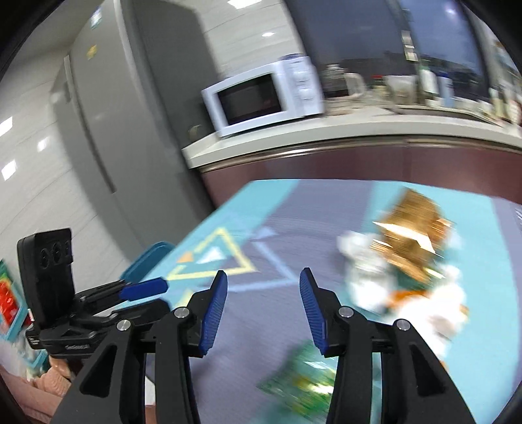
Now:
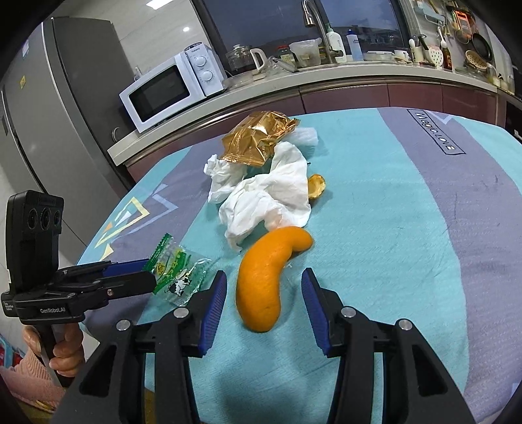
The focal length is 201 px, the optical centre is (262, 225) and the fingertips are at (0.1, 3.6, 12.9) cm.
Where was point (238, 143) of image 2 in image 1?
[398, 242]
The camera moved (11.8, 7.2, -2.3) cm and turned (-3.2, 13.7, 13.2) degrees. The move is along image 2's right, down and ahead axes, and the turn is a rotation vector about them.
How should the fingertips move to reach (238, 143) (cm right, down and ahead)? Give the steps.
In image 1: (398, 242)
Lens distortion: too large to triangulate
Depth by eye ≈ 21.1 cm
Right of the camera ≈ -2.6 cm
Down from the camera ≈ -9.3 cm
From the fingertips = (right, down, depth) - fingertips = (-2.6, -9.3, 21.1) - (0.1, 3.6, 12.9) = (-2.7, -12.9, 8.2) cm
Is that point where the fingertips would close? no
